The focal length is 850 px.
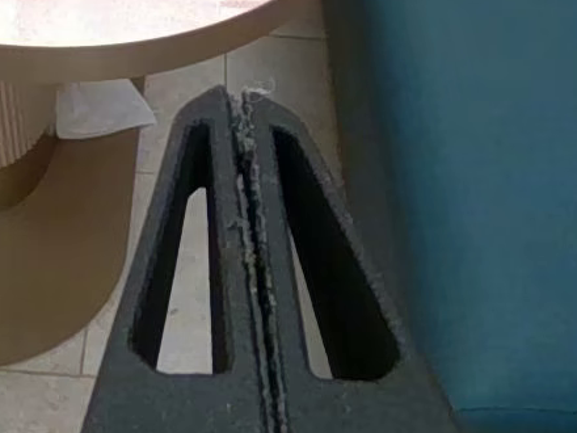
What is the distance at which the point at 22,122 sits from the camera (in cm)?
106.2

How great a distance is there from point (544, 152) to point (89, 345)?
23.46 inches

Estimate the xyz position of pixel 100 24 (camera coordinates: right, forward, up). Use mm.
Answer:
(-79, 340, 80)

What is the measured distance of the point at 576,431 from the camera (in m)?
0.636

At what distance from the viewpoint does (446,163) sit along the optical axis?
73.1cm

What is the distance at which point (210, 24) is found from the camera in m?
0.351

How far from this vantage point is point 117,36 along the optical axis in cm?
33.7

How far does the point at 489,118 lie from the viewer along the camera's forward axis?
76.7 centimetres

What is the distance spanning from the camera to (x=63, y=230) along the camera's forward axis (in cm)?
113.6

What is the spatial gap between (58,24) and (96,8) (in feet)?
0.062

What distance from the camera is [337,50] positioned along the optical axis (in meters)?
1.069

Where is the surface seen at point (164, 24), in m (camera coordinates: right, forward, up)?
(-0.053, 0.346, 0.081)

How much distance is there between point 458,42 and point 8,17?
0.569 metres

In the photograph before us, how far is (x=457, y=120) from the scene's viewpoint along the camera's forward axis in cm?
76.3

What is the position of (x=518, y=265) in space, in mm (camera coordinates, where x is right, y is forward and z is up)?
(168, 672, -35)
